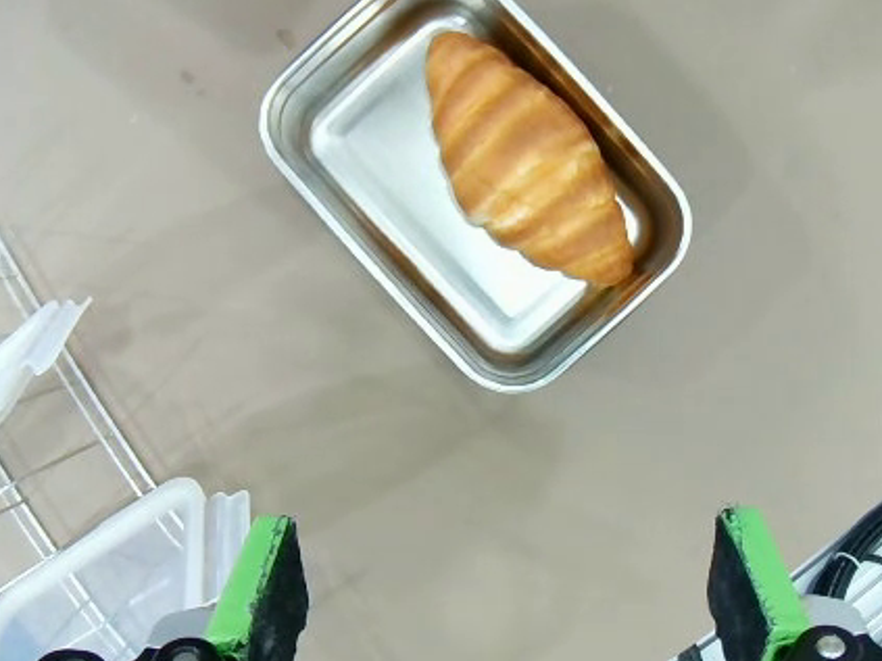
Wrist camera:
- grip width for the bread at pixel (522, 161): 67 millimeters.
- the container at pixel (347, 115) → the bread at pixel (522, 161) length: 103 millimeters.
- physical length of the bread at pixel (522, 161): 128 millimeters.
